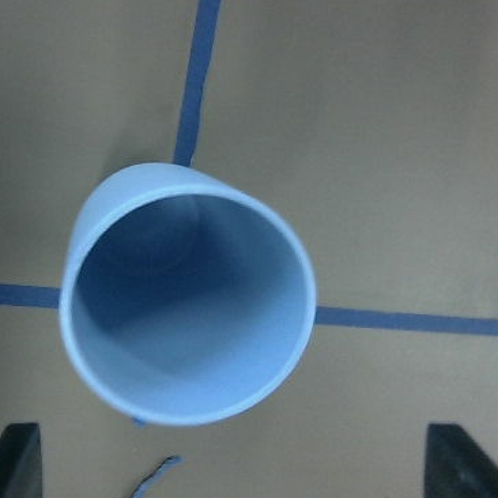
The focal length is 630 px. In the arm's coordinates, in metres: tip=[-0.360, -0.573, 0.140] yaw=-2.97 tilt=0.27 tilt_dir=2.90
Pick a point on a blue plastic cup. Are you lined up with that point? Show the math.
Blue plastic cup: pixel (170, 255)
Where the gripper would land: (132, 278)
Error right in the picture ≈ 0.020 m
Error up in the picture ≈ 0.008 m
Picture right, in the arm's axes = (cos(yaw), sin(yaw)) = (cos(-2.97), sin(-2.97)) = (-0.985, -0.171)
Picture up, in the arm's axes = (-sin(yaw), cos(yaw)) = (0.171, -0.985)
Move = error right * picture right + error up * picture up = 0.020 * (-0.985, -0.171) + 0.008 * (0.171, -0.985) = (-0.018, -0.011) m
Goal = tip + move = (-0.360, -0.573) + (-0.018, -0.011) = (-0.378, -0.584) m
Distance to move = sqrt((-0.018)^2 + (-0.011)^2) = 0.021 m
Lined up (within 0.02 m)? 0.021 >= 0.02, so no
